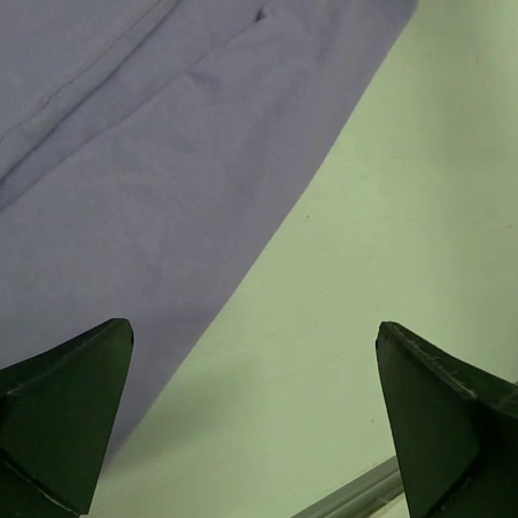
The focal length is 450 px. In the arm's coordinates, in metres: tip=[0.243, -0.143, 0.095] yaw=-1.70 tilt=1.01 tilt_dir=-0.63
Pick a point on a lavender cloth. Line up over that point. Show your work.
Lavender cloth: at (140, 211)
Going straight down, the gripper lands at: (152, 308)
Offset right in the image ~ -0.006 m
Offset up in the image ~ 0.047 m
Image right, in the arm's axes = (cos(yaw), sin(yaw)) = (cos(-1.70), sin(-1.70)) = (-0.129, -0.992)
Image up, in the arm's axes = (-sin(yaw), cos(yaw)) = (0.992, -0.129)
Move = offset right * image right + offset up * image up = -0.006 * (-0.129, -0.992) + 0.047 * (0.992, -0.129) = (0.047, 0.000) m
Target = tip + move = (0.243, -0.143) + (0.047, 0.000) = (0.290, -0.143) m
Length of the move = sqrt(0.047**2 + 0.000**2) = 0.047 m
Lined up before moving (within 0.02 m)? 0.047 >= 0.02, so no
